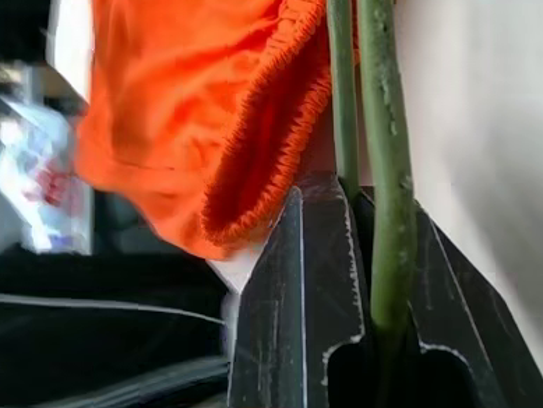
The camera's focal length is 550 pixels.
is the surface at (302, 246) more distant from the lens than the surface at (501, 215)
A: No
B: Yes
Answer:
A: No
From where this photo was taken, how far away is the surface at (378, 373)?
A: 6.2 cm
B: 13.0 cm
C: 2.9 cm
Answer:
A: 6.2 cm
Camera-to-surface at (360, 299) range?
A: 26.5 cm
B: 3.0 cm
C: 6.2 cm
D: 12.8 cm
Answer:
C: 6.2 cm
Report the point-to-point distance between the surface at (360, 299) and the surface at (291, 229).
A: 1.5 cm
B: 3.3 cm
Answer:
A: 1.5 cm
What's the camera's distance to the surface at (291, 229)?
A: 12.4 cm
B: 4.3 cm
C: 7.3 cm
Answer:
C: 7.3 cm
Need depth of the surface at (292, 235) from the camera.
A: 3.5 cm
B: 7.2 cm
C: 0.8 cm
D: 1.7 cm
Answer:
B: 7.2 cm
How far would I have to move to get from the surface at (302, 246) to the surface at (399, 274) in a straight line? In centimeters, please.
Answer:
1.3 cm
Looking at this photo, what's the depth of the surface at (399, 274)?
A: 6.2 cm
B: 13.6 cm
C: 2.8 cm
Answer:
A: 6.2 cm
